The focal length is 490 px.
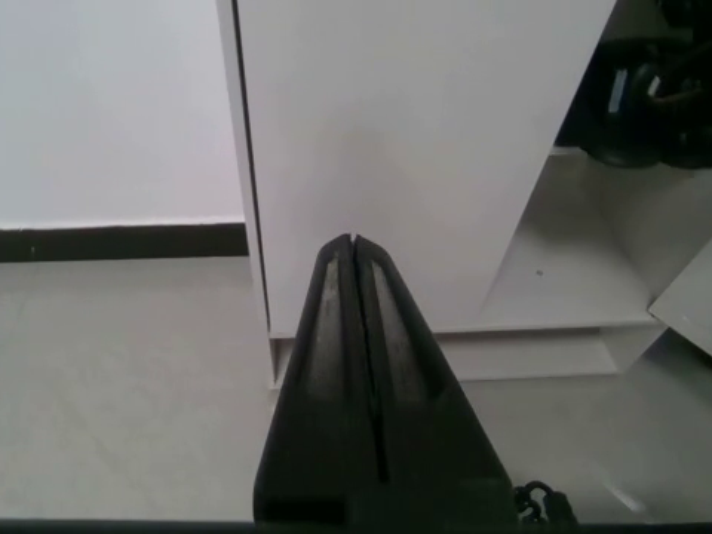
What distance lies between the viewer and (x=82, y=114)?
51.9cm

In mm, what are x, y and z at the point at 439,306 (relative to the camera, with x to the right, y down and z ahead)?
(79, 38, 473)

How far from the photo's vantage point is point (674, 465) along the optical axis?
57.3cm

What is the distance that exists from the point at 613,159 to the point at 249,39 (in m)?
0.300

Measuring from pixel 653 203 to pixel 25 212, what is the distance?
0.754 metres

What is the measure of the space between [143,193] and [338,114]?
39.9 cm

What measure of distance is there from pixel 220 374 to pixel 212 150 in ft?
0.901

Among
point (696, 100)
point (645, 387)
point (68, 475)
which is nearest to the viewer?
point (696, 100)

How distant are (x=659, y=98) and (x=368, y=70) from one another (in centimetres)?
22.6

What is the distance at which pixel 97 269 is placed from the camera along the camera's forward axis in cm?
65.8

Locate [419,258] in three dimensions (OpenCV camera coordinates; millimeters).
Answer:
(53, -7, 419)

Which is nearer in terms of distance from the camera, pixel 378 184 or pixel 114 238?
pixel 378 184

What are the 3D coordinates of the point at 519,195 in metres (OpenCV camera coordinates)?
(0.123, -0.054, 0.377)

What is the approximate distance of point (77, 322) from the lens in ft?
1.976

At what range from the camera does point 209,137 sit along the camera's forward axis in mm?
560

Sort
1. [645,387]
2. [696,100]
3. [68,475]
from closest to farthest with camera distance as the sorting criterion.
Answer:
[696,100], [68,475], [645,387]

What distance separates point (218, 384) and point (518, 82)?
455 millimetres

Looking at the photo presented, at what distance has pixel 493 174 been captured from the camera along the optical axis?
359 millimetres

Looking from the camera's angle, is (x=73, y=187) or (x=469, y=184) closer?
(x=469, y=184)

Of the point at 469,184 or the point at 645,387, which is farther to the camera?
the point at 645,387

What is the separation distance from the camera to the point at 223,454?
1.707ft

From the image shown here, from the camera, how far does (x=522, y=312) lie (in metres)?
0.526

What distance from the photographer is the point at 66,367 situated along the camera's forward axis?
563mm
